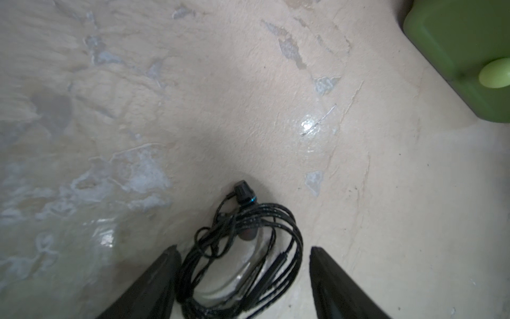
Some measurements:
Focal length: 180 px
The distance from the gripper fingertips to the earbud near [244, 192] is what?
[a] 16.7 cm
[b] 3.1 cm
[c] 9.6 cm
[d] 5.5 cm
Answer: [b]
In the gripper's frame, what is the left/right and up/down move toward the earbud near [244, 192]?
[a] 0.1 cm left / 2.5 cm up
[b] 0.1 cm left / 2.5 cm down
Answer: [a]
